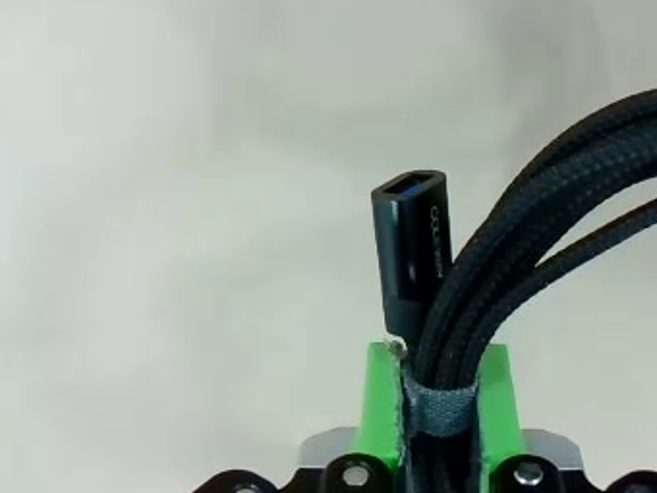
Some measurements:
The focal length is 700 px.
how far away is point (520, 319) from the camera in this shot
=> 280 millimeters.
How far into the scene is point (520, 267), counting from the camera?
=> 131 millimeters.
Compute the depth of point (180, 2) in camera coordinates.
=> 256 millimeters.
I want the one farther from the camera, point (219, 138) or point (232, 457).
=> Point (232, 457).
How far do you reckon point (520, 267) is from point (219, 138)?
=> 172 millimeters.
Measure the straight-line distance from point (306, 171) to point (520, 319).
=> 106 millimeters.
